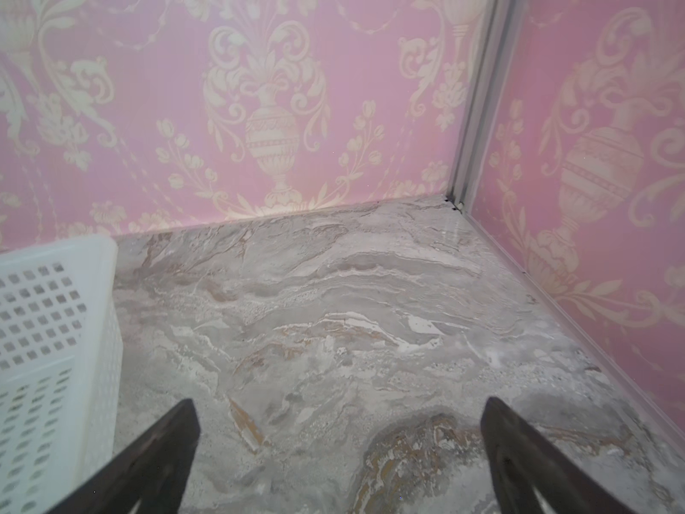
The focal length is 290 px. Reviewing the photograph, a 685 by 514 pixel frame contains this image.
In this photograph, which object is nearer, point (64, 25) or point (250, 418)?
point (250, 418)

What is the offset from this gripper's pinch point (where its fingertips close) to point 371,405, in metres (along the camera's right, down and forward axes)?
(0.027, 0.069, 0.152)

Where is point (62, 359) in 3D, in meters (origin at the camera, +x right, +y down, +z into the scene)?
(-0.270, 0.092, 0.274)

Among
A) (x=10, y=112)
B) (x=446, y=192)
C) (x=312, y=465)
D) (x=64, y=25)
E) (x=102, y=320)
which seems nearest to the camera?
(x=102, y=320)

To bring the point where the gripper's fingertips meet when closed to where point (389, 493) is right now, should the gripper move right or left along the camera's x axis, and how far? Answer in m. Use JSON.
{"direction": "right", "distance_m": 0.035}

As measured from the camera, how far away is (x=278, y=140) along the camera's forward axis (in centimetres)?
43.8

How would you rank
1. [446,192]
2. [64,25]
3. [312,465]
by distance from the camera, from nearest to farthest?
[312,465], [64,25], [446,192]

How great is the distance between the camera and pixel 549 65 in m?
0.348

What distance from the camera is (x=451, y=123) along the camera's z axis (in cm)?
47.8

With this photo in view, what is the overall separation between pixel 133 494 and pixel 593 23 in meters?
0.472

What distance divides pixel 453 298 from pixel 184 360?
289mm

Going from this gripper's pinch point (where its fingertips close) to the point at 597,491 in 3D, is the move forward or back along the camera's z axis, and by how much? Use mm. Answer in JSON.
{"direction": "back", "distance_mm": 34}

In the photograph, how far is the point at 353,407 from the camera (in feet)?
0.807

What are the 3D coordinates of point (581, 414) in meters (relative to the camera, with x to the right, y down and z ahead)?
(0.192, 0.119, 0.239)

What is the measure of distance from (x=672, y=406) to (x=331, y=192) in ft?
1.527

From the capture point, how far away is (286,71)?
388 millimetres

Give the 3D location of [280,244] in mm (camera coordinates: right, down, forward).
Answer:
(-91, -18, 419)

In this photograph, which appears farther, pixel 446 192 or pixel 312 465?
pixel 446 192

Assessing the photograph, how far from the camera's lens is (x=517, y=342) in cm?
28.9

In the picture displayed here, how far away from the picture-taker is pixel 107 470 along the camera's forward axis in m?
0.066

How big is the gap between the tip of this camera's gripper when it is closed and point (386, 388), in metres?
0.178

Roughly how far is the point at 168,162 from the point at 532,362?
0.515 metres

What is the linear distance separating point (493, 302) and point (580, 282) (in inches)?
4.66

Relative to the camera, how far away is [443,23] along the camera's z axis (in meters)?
0.391

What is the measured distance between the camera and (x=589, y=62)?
0.305 m

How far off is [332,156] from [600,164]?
0.339 m
